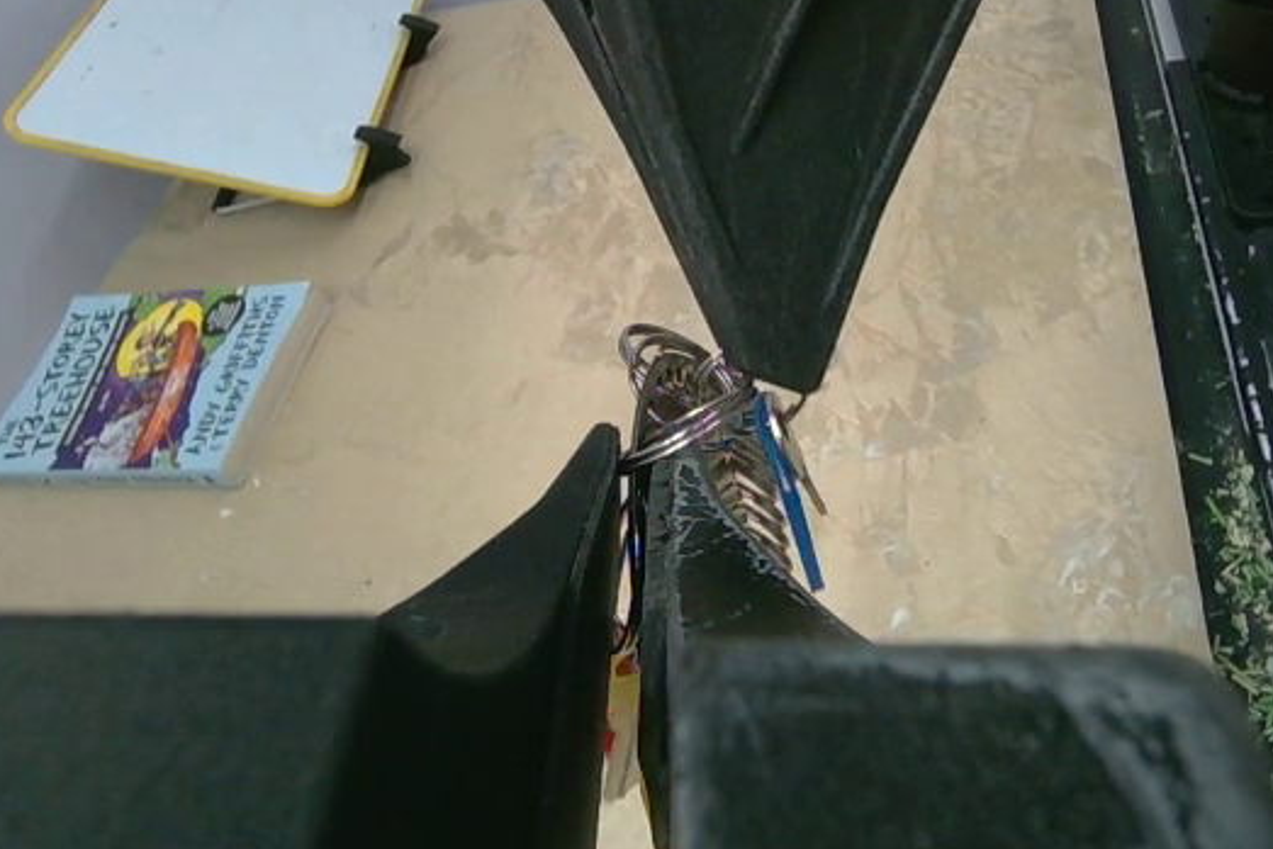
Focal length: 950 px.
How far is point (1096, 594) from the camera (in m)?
0.356
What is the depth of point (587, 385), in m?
0.495
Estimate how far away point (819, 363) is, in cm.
13.8
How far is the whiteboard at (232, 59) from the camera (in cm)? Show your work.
Real span ≈ 20.9 cm
Endpoints: (84, 20), (385, 99)
Apparent span = √((385 - 84)² + (99 - 20)²) = 311 px
Depth = focal length · real span / apparent span = 950 · 20.9 / 311 = 63.8 cm
